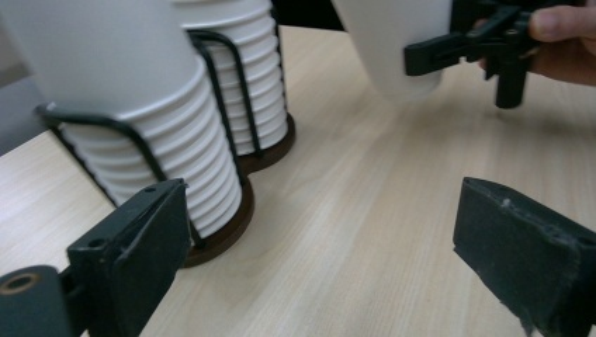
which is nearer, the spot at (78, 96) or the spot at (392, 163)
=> the spot at (78, 96)
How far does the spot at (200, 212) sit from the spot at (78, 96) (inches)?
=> 3.8 inches
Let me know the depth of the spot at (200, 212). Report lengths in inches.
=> 8.0 inches
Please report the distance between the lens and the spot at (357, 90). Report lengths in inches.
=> 14.9 inches
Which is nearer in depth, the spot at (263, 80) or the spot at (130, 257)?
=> the spot at (130, 257)
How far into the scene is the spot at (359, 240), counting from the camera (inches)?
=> 8.8 inches
